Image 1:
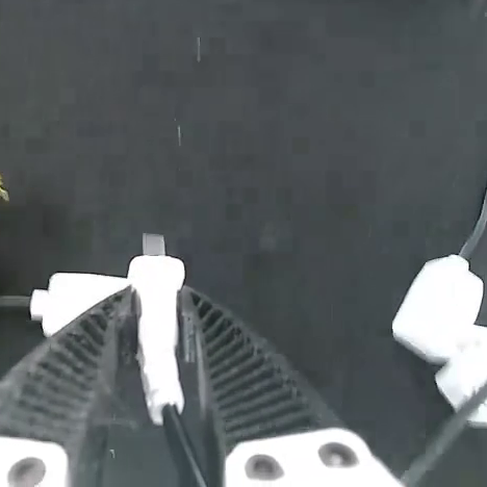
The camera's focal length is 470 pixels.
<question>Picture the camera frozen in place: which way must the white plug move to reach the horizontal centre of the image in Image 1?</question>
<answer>Left</answer>
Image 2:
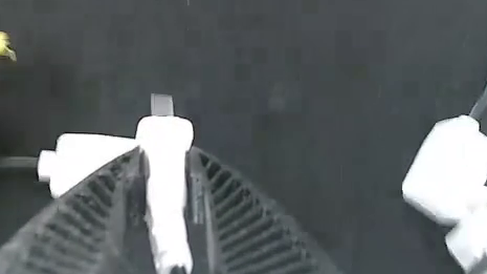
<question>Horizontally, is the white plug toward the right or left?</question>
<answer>Right</answer>
